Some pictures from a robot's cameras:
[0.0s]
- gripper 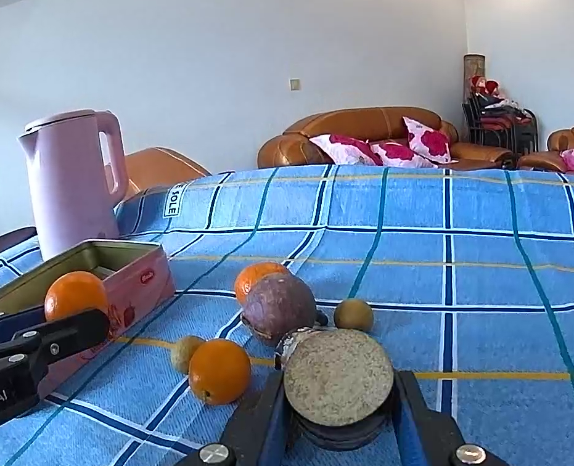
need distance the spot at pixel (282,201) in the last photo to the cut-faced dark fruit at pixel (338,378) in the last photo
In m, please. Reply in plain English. Straight-line distance, the spot at pixel (282,201) in the last photo to the cut-faced dark fruit at pixel (338,378) in the last photo: 0.40 metres.
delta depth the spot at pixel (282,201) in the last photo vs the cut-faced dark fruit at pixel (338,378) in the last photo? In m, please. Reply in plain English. Subtracting the depth of the cut-faced dark fruit at pixel (338,378) in the last photo from that of the spot at pixel (282,201) in the last photo gives 0.39 metres.
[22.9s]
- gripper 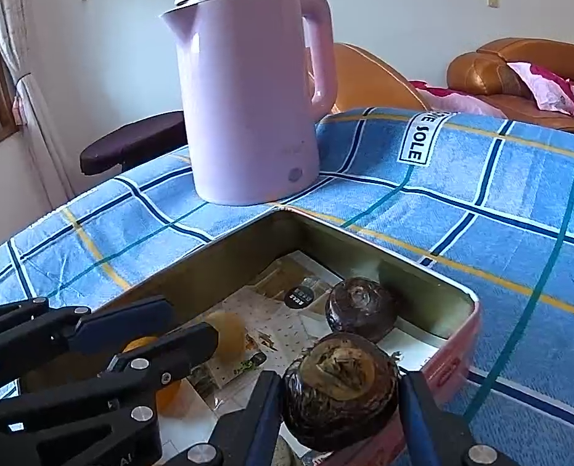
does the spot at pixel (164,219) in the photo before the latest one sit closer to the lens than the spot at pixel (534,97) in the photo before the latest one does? Yep.
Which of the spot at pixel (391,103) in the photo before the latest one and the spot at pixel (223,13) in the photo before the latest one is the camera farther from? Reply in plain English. Ranking the spot at pixel (391,103) in the photo before the latest one and the spot at pixel (223,13) in the photo before the latest one by depth, the farther comes out as the spot at pixel (391,103) in the photo before the latest one.
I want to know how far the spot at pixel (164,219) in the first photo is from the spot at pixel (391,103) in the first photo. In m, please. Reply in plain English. The segment joining the spot at pixel (164,219) in the first photo and the spot at pixel (391,103) in the first photo has a length of 3.29 metres.
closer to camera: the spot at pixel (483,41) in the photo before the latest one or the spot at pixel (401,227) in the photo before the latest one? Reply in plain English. From the camera's viewpoint, the closer of the spot at pixel (483,41) in the photo before the latest one and the spot at pixel (401,227) in the photo before the latest one is the spot at pixel (401,227) in the photo before the latest one.
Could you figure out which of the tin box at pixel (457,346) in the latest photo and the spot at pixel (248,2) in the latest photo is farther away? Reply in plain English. Checking the tin box at pixel (457,346) in the latest photo against the spot at pixel (248,2) in the latest photo, the farther from the camera turns out to be the spot at pixel (248,2) in the latest photo.
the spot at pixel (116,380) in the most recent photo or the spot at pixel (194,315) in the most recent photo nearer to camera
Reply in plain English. Comparing how far the spot at pixel (116,380) in the most recent photo and the spot at pixel (194,315) in the most recent photo are from the camera, the nearer is the spot at pixel (116,380) in the most recent photo.
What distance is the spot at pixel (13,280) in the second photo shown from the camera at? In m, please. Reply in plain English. Seen from the camera, the spot at pixel (13,280) in the second photo shown lies at a depth of 0.30 metres.
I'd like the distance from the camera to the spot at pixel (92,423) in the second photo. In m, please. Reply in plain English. The distance from the camera to the spot at pixel (92,423) in the second photo comes out to 0.09 metres.
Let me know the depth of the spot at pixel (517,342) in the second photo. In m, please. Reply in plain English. From the lens, the spot at pixel (517,342) in the second photo is about 0.17 metres away.
